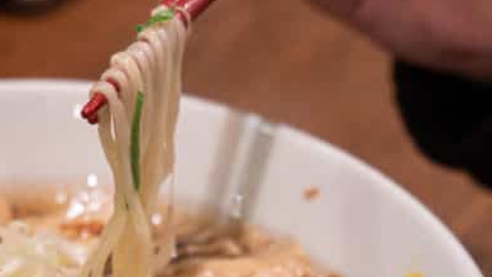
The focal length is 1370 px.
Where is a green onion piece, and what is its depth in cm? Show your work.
Pixel: (135, 139)
Edge pixels: (134, 187), (139, 90)
Size in the image = sqrt((139 - 134)^2 + (187 - 90)^2) = 97 px
Actual size: about 2.6 cm
Depth = focal length * actual size / size in the image = 1370 * 2.6 / 97 = 36.7 cm
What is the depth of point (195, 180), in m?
0.426
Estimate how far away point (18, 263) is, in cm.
38.3
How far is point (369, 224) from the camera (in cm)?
38.5
